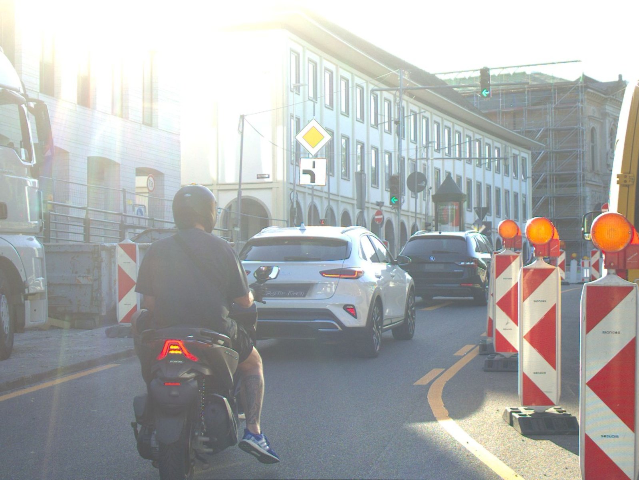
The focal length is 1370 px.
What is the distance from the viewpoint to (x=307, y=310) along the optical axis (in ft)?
48.1

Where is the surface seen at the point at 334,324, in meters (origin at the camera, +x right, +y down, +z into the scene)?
(0.15, 0.90, 14.61)

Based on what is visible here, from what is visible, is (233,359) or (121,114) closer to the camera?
(233,359)

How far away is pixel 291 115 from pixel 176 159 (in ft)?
44.8

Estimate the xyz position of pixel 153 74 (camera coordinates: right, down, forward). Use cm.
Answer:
(-542, -538, 4480)

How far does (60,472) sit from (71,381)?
467 centimetres

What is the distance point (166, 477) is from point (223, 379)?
0.63m

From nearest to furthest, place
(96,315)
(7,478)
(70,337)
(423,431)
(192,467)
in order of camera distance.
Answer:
(192,467)
(7,478)
(423,431)
(70,337)
(96,315)

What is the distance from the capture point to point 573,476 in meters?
8.28

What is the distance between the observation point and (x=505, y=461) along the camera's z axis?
8.72 meters

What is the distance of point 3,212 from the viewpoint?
14234mm

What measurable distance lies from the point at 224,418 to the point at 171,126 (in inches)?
1553

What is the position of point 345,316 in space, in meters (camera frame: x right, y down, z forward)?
(0.28, 0.81, 14.61)

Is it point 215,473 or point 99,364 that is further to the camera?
point 99,364

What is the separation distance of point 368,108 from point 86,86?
31.5 meters

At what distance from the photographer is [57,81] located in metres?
39.1

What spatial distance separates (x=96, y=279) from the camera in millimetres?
20617

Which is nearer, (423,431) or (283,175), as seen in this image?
(423,431)

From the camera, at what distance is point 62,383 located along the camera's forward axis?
12783 millimetres

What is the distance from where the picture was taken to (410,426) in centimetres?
1021

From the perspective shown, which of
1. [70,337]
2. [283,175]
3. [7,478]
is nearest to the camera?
[7,478]

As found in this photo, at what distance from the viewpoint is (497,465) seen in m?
8.56

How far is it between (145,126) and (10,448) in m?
35.5
